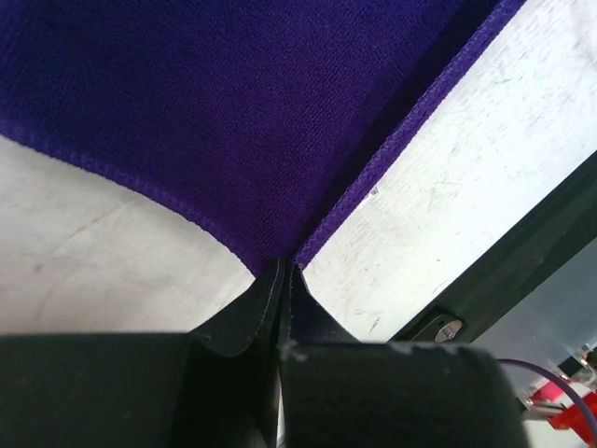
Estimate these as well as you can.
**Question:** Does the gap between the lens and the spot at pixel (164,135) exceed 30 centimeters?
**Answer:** no

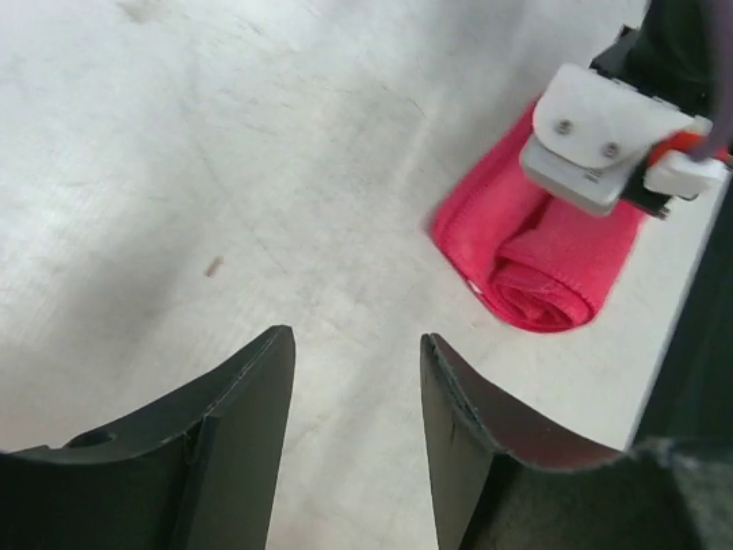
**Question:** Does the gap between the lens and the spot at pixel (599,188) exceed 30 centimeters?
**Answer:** no

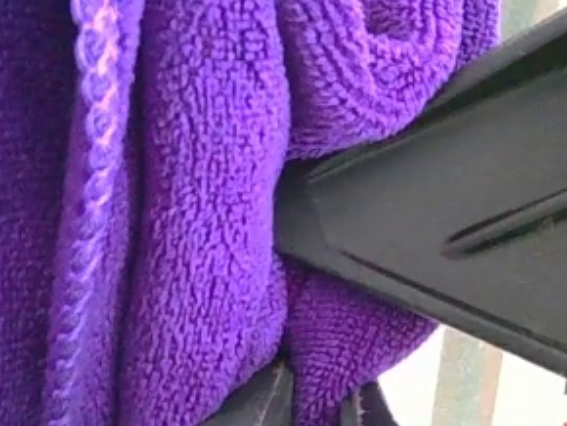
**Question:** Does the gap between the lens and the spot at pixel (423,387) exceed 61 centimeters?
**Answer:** no

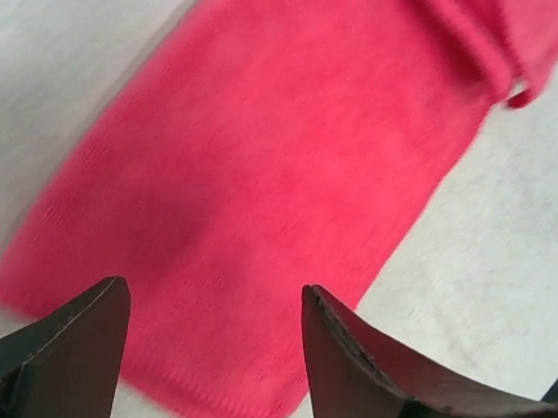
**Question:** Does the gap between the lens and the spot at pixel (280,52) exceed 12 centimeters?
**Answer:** yes

